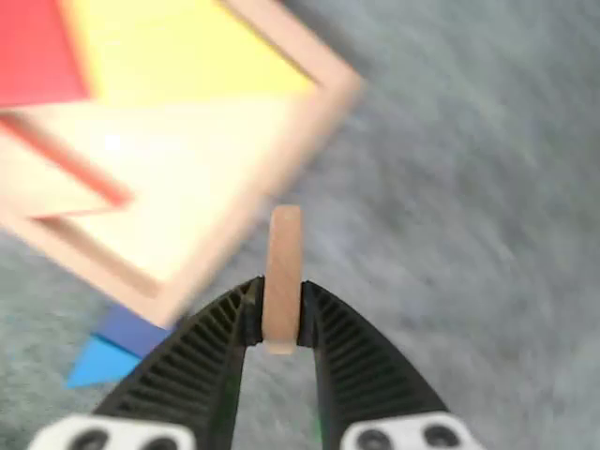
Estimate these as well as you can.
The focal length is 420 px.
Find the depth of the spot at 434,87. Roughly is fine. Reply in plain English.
Estimated at 15 cm.
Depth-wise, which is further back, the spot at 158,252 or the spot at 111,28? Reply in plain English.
The spot at 158,252 is the farther one.
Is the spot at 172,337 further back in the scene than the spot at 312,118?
No.
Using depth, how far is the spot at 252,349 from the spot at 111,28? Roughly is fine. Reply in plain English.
~14 cm
